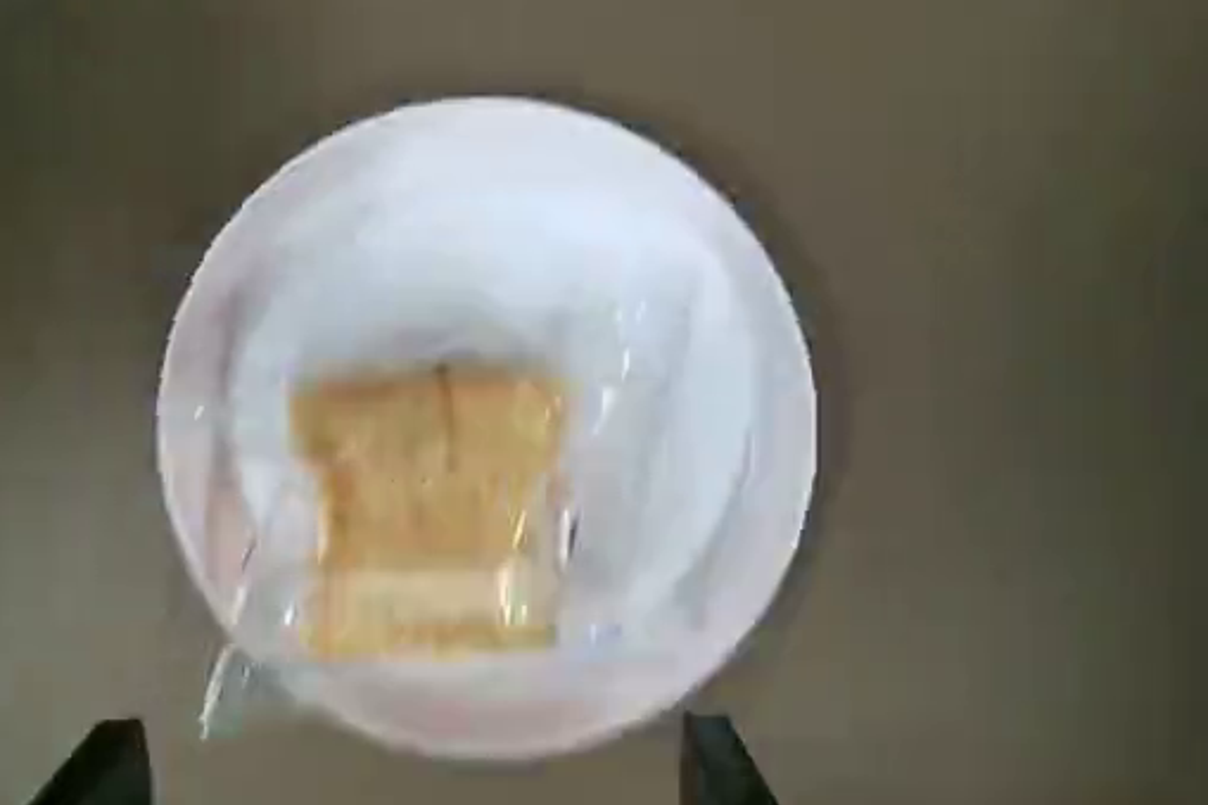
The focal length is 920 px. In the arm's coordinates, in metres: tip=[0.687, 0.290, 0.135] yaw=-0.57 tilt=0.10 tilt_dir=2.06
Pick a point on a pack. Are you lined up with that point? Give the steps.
Pack: at (421, 502)
Where the gripper would land: (481, 556)
Gap right in the picture: about -0.017 m
Gap up in the picture: about 0.016 m
Picture right, in the arm's axes = (cos(yaw), sin(yaw)) = (cos(-0.57), sin(-0.57)) = (0.842, -0.540)
Picture up, in the arm's axes = (-sin(yaw), cos(yaw)) = (0.540, 0.842)
Move = gap right * picture right + gap up * picture up = -0.017 * (0.842, -0.540) + 0.016 * (0.540, 0.842) = (-0.006, 0.023) m
New position = tip + move = (0.687, 0.290) + (-0.006, 0.023) = (0.681, 0.313) m
Distance to move = sqrt((-0.006)^2 + 0.023^2) = 0.024 m
Lined up (within 0.02 m)? 0.024 >= 0.02, so no
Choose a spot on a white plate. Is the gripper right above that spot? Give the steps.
White plate: at (708, 302)
Where the gripper would land: (481, 556)
Gap right in the picture: about 0.066 m
Gap up in the picture: about 0.075 m
Picture right, in the arm's axes = (cos(yaw), sin(yaw)) = (cos(-0.57), sin(-0.57)) = (0.842, -0.540)
Picture up, in the arm's axes = (-sin(yaw), cos(yaw)) = (0.540, 0.842)
Move = gap right * picture right + gap up * picture up = 0.066 * (0.842, -0.540) + 0.075 * (0.540, 0.842) = (0.096, 0.028) m
New position = tip + move = (0.687, 0.290) + (0.096, 0.028) = (0.783, 0.318) m
Distance to move = sqrt(0.096^2 + 0.028^2) = 0.100 m
Lined up (within 0.02 m)? 0.100 >= 0.02, so no
